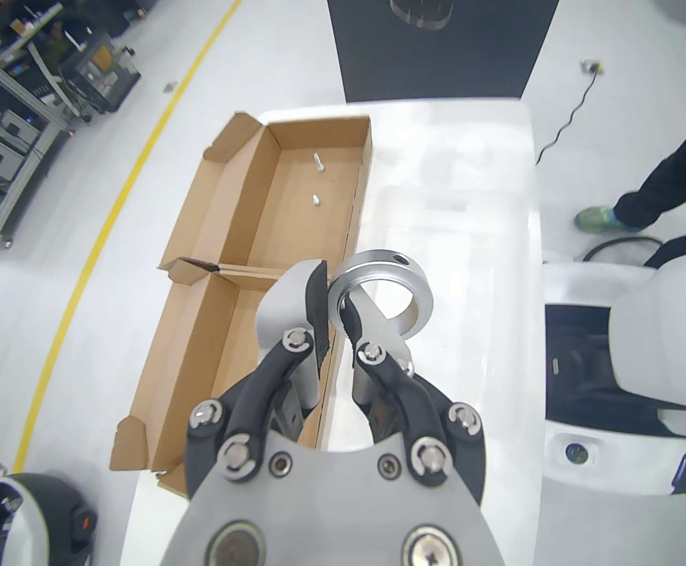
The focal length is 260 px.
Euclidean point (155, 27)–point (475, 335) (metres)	4.41
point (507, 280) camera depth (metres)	0.38
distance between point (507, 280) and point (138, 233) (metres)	1.97
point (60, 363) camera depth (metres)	1.39
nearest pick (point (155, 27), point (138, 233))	point (138, 233)
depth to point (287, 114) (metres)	0.57
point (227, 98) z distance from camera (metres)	1.83
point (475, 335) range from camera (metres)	0.37
